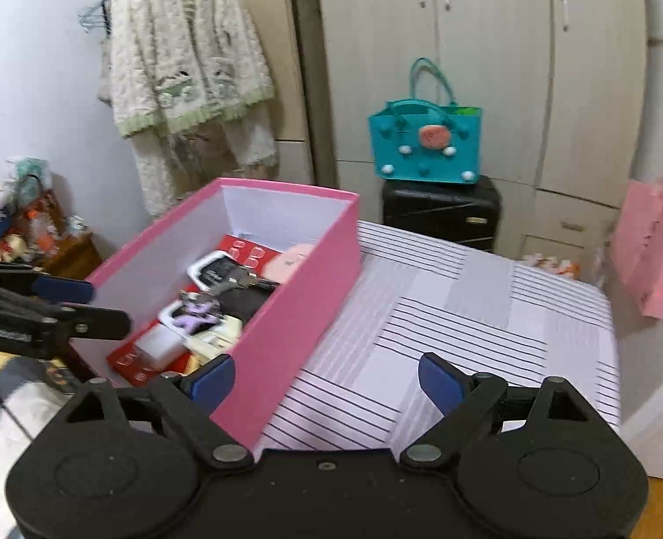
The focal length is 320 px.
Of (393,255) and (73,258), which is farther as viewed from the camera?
(73,258)

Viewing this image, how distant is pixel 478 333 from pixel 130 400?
339mm

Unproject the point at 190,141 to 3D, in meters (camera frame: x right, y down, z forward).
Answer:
(-0.680, -0.631, 1.402)

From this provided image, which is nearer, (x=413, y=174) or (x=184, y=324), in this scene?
(x=184, y=324)

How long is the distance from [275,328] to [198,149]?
4.794 feet

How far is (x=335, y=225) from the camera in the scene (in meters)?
0.308

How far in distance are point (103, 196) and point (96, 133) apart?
1.032 ft

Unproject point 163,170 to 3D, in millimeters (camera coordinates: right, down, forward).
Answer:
(-561, -337, 957)

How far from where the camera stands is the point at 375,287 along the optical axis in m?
0.401

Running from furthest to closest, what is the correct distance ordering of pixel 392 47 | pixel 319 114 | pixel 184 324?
pixel 319 114
pixel 392 47
pixel 184 324

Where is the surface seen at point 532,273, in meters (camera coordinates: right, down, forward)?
(0.284, 0.002, 0.399)

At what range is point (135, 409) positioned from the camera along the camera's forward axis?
0.250 ft

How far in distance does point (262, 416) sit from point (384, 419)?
108mm

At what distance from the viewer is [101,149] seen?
118.4 cm

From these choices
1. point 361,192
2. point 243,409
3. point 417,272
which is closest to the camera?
point 243,409

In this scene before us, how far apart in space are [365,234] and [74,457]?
47.1 centimetres

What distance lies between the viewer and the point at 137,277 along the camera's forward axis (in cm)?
33.3

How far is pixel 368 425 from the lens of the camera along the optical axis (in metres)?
0.264

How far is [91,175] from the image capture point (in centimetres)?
118.3

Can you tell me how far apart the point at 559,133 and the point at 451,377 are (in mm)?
1074

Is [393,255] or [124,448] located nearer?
[124,448]

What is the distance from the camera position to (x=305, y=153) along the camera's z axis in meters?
1.300

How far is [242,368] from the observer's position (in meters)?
0.210
